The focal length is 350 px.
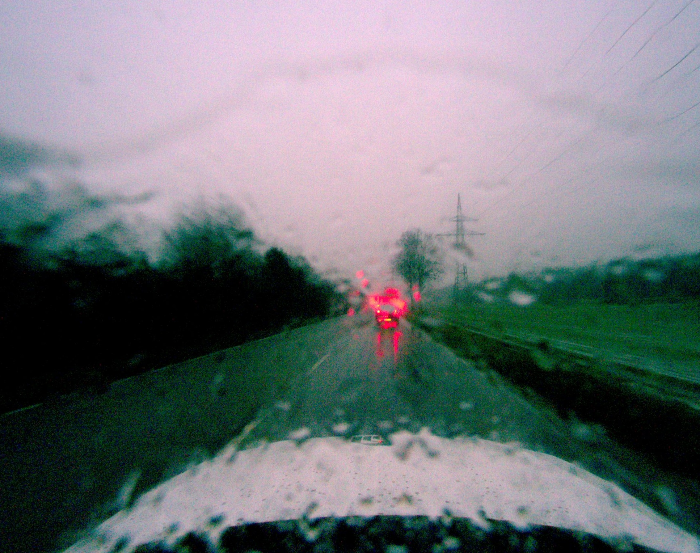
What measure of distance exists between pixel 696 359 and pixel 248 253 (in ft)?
95.0

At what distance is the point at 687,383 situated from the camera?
35.3ft

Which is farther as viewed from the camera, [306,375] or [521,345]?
[521,345]

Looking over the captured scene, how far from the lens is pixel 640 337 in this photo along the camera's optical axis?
25989mm

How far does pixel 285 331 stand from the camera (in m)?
20.4

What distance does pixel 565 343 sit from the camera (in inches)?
925

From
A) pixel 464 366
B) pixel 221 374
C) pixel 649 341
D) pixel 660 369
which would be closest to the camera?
pixel 221 374

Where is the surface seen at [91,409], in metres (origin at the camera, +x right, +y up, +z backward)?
(-3.94, -2.03, -5.55)

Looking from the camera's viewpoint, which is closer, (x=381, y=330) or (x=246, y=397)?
(x=246, y=397)

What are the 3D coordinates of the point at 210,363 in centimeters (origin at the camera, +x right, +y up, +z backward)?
(-376, -237, -973)

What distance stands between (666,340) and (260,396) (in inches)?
1182

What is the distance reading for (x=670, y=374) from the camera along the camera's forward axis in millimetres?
13270

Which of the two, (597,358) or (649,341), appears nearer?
(597,358)

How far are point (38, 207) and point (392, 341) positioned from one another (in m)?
17.7

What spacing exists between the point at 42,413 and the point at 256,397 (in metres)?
3.00

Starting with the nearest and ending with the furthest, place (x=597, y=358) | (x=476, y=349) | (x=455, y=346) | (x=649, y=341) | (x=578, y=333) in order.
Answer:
(x=476, y=349), (x=455, y=346), (x=597, y=358), (x=649, y=341), (x=578, y=333)

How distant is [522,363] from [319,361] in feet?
16.8

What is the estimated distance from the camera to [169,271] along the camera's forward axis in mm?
21116

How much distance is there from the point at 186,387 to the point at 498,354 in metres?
7.48

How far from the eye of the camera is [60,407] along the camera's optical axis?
5.86 m

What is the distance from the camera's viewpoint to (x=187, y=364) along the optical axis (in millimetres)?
9907

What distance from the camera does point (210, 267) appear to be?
24615 mm

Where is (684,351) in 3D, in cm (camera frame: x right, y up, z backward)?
(1912, -420, -1842)
